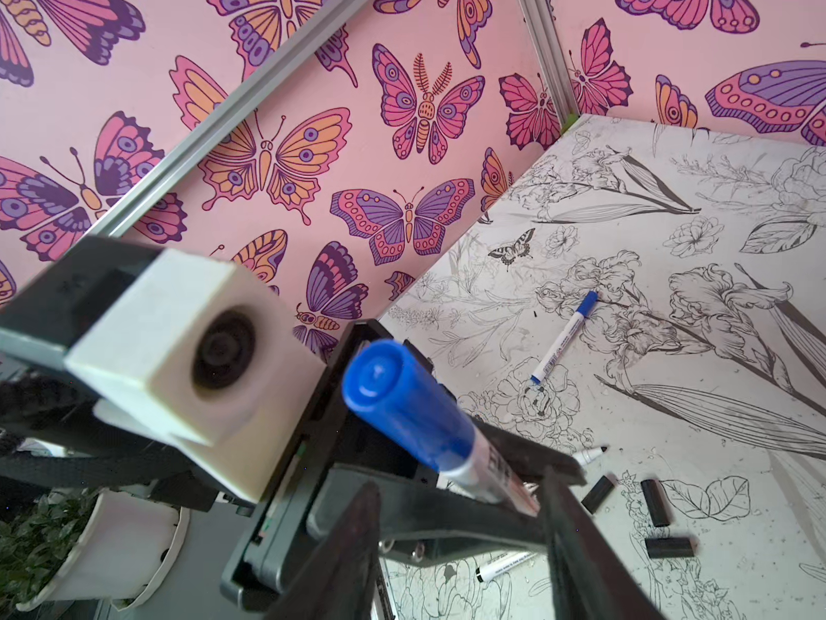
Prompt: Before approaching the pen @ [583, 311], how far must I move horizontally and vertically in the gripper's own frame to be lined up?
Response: right 16.6 cm, then down 12.7 cm

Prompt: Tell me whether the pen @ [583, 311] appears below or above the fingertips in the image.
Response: above

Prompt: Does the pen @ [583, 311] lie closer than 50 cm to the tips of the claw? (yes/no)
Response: yes

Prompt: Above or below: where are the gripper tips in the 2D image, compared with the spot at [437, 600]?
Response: above

